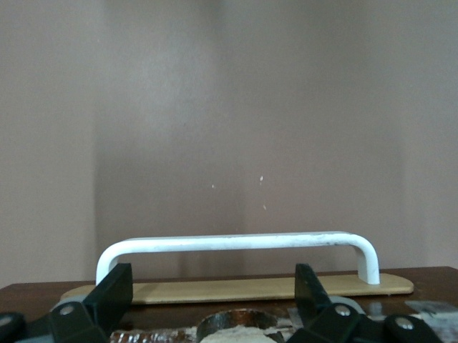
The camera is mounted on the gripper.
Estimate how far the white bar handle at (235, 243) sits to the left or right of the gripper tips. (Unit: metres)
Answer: Right: 0.013 m
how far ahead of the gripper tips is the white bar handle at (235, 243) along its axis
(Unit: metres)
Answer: Roughly 0.010 m
